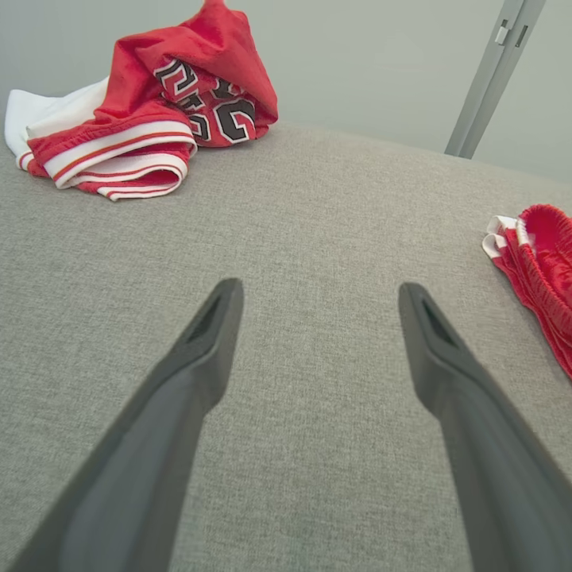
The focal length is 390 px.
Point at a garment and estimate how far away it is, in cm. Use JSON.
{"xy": [108, 137], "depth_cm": 26.7}
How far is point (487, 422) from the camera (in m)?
0.065
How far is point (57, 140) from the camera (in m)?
0.259
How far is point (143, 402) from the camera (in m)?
0.069
